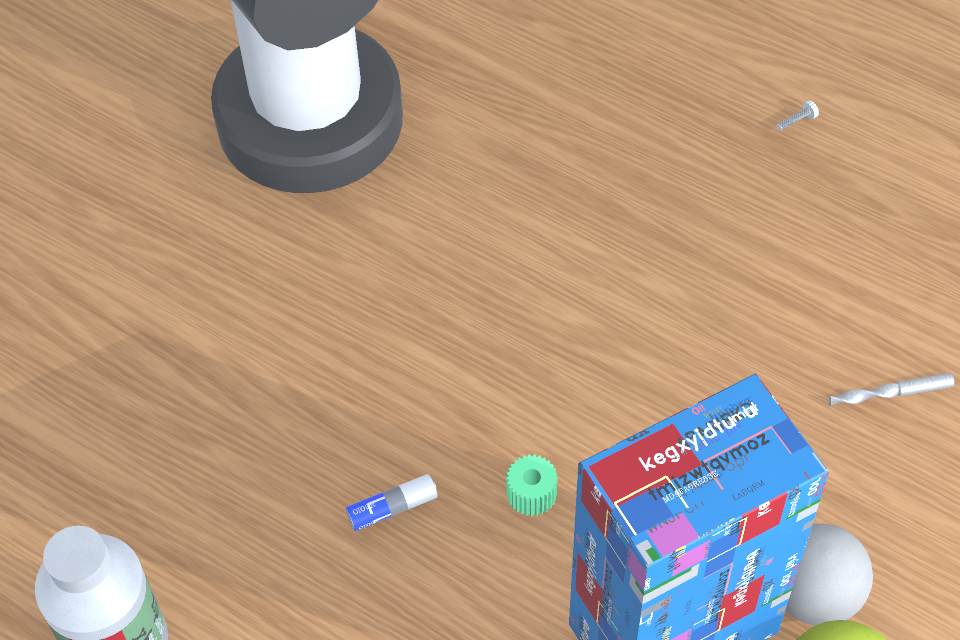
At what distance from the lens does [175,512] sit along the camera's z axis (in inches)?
38.84

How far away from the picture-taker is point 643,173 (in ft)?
3.636

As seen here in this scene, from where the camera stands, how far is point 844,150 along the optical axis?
3.658 feet

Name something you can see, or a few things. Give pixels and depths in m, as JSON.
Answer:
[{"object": "bottle", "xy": [96, 589], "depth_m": 0.859}]

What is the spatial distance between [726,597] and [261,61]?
42.4 centimetres

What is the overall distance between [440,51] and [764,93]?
0.214 meters

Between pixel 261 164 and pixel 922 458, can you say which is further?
pixel 261 164

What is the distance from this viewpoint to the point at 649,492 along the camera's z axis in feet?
2.561

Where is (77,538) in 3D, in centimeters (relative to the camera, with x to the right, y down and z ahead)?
(-19.6, 10.6, 85.8)

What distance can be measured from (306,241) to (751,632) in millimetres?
367

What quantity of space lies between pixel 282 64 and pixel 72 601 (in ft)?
1.139

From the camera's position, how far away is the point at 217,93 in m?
1.105

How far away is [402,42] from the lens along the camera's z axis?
1171 mm

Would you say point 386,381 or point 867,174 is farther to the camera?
point 867,174

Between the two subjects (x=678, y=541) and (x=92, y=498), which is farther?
(x=92, y=498)

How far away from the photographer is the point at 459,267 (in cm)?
107.2

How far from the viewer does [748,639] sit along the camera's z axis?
3.025ft

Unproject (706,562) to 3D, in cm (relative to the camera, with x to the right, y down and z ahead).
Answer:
(10.2, 10.9, 79.6)
